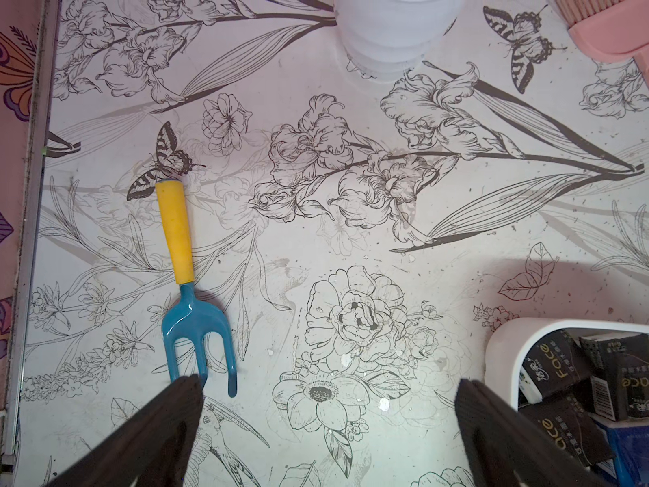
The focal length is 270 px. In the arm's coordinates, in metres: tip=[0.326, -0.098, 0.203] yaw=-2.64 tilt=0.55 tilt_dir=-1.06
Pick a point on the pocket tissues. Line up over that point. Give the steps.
Pocket tissues: at (624, 380)
Spot straight below the gripper: (335, 306)
Error right in the image ≈ 0.245 m
Error up in the image ≈ -0.052 m
Image right, in the arm's axes = (cos(yaw), sin(yaw)) = (cos(-2.64), sin(-2.64)) = (-0.877, -0.481)
Image up, in the arm's axes = (-sin(yaw), cos(yaw)) = (0.481, -0.877)
Move = error right · image right + error up · image up = 0.245 · (-0.877, -0.481) + (-0.052) · (0.481, -0.877) = (-0.240, -0.072) m
Target = tip + move = (0.326, -0.098) + (-0.240, -0.072) = (0.086, -0.170) m
Distance to move = √((-0.240)² + (-0.072)²) = 0.251 m
Lined up before moving (within 0.02 m)? 0.251 ≥ 0.02, so no
